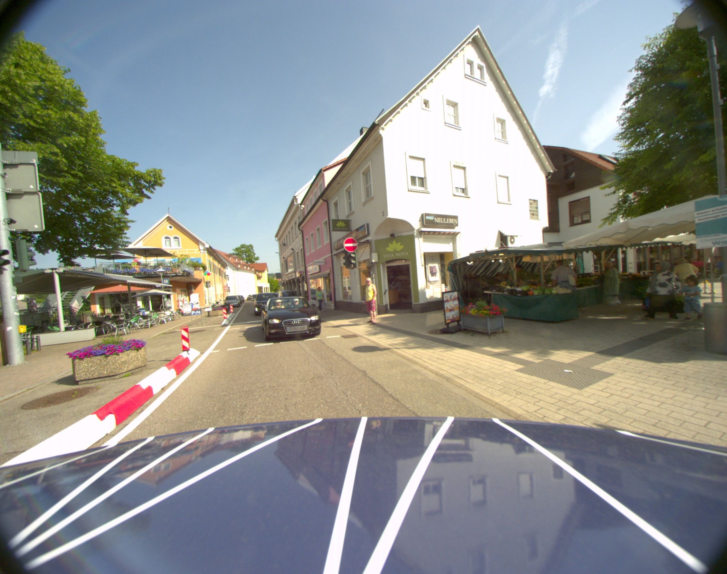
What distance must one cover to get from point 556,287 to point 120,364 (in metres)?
12.1

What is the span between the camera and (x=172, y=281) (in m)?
24.0

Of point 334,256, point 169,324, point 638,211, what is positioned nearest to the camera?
point 638,211

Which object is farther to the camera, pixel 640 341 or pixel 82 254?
pixel 82 254

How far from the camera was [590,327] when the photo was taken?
6.89 meters

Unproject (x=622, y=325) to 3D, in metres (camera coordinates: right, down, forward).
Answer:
(6.90, 0.96, 6.83)

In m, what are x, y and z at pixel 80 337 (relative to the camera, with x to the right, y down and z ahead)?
(-12.74, 2.11, 11.42)

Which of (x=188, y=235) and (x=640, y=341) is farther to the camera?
(x=188, y=235)

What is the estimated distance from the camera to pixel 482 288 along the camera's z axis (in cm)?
1109

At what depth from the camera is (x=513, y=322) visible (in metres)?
8.21

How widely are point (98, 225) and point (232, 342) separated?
10406mm

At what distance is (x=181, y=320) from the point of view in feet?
66.8

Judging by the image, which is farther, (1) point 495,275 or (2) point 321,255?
(2) point 321,255

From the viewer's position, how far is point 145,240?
104ft

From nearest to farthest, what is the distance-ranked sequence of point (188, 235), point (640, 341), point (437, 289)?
1. point (640, 341)
2. point (437, 289)
3. point (188, 235)

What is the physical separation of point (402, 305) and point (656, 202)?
1043cm

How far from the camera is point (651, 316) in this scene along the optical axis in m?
6.61

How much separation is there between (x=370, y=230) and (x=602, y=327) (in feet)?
27.2

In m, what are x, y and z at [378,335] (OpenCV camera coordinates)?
(0.46, 1.51, 8.39)

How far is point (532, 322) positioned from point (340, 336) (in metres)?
6.09

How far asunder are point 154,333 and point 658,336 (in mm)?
18559

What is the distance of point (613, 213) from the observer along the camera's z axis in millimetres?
8959

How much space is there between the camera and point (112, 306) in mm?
23610
